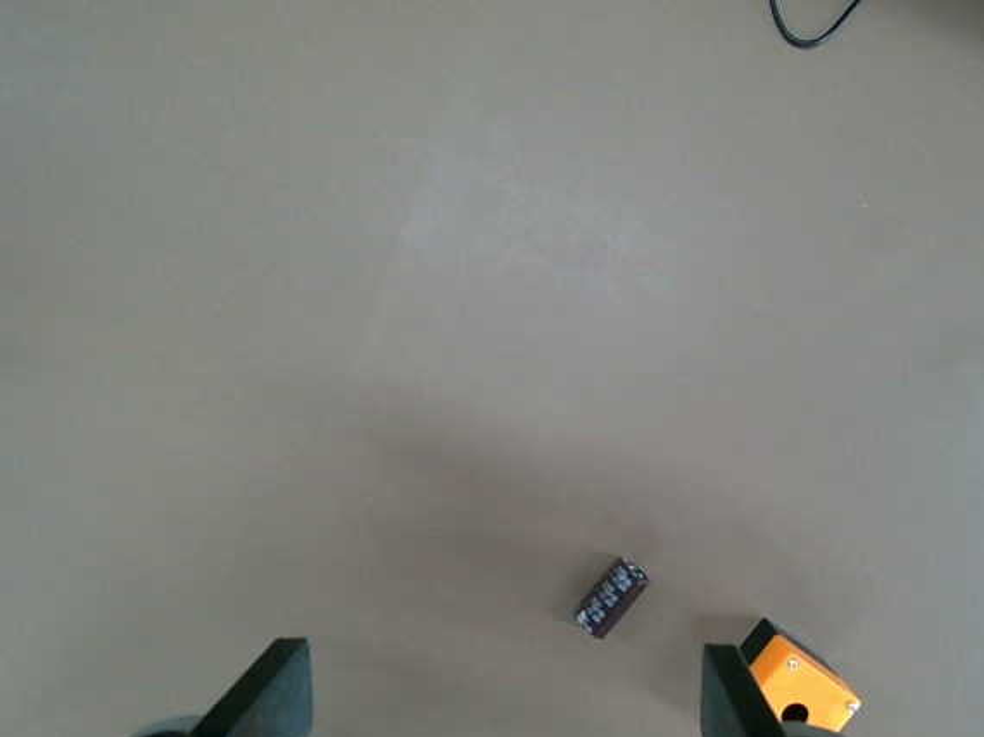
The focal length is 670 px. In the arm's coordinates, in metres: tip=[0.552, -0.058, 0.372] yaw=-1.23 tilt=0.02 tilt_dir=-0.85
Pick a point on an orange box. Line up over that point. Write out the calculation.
Orange box: at (812, 684)
Spot straight below the gripper: (531, 441)
Gap right in the image ≈ 0.208 m
Gap up in the image ≈ -0.181 m
Image right, in the arm's axes = (cos(yaw), sin(yaw)) = (cos(-1.23), sin(-1.23)) = (0.334, -0.942)
Image up, in the arm's axes = (-sin(yaw), cos(yaw)) = (0.942, 0.334)
Move = gap right × image right + gap up × image up = 0.208 × (0.334, -0.942) + (-0.181) × (0.942, 0.334) = (-0.101, -0.256) m
Target = tip + move = (0.552, -0.058) + (-0.101, -0.256) = (0.451, -0.314) m
Distance to move = √((-0.101)² + (-0.256)²) = 0.275 m
Lined up before moving (within 0.02 m)? 0.275 ≥ 0.02, so no
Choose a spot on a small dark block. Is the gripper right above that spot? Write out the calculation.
Small dark block: at (613, 598)
Spot straight below the gripper: (531, 441)
Gap right in the image ≈ 0.062 m
Gap up in the image ≈ -0.122 m
Image right, in the arm's axes = (cos(yaw), sin(yaw)) = (cos(-1.23), sin(-1.23)) = (0.334, -0.942)
Image up, in the arm's axes = (-sin(yaw), cos(yaw)) = (0.942, 0.334)
Move = gap right × image right + gap up × image up = 0.062 × (0.334, -0.942) + (-0.122) × (0.942, 0.334) = (-0.094, -0.099) m
Target = tip + move = (0.552, -0.058) + (-0.094, -0.099) = (0.458, -0.157) m
Distance to move = √((-0.094)² + (-0.099)²) = 0.137 m
Lined up (within 0.02 m)? 0.137 ≥ 0.02, so no
